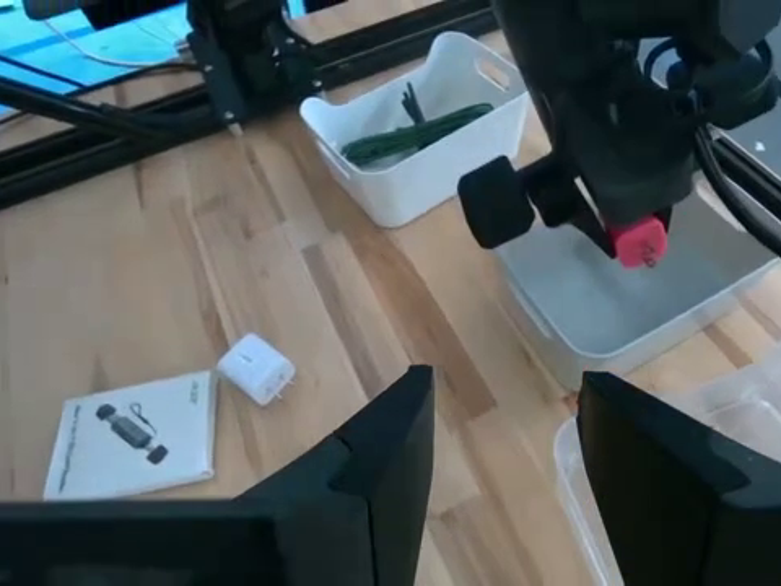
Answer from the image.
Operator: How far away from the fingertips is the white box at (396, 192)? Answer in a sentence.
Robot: The white box at (396, 192) lies roughly 39 cm from the fingertips.
